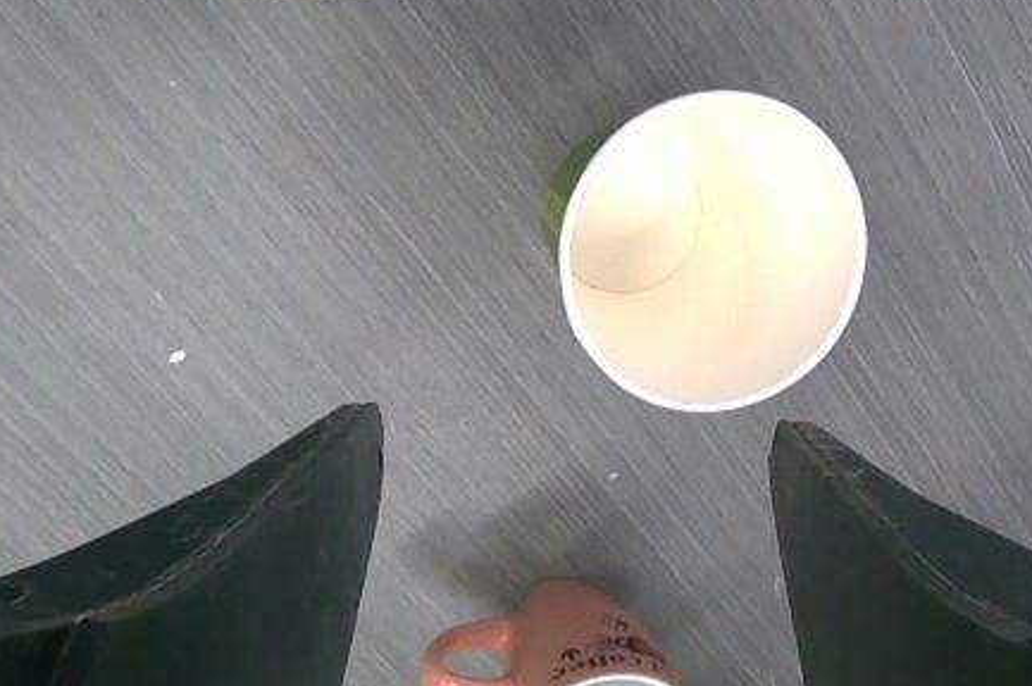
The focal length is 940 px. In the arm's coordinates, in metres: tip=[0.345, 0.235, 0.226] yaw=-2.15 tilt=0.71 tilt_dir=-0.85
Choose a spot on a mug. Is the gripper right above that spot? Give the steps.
Mug: at (706, 225)
Where the gripper would land: (456, 265)
Offset right in the image ≈ 0.093 m
Offset up in the image ≈ 0.015 m
Image right, in the arm's axes = (cos(yaw), sin(yaw)) = (cos(-2.15), sin(-2.15)) = (-0.547, -0.837)
Image up, in the arm's axes = (-sin(yaw), cos(yaw)) = (0.837, -0.547)
Move = offset right × image right + offset up × image up = 0.093 × (-0.547, -0.837) + 0.015 × (0.837, -0.547) = (-0.038, -0.086) m
Target = tip + move = (0.345, 0.235) + (-0.038, -0.086) = (0.307, 0.149) m
Length of the move = √((-0.038)² + (-0.086)²) = 0.094 m
Lined up (within 0.02 m)? 0.094 ≥ 0.02, so no
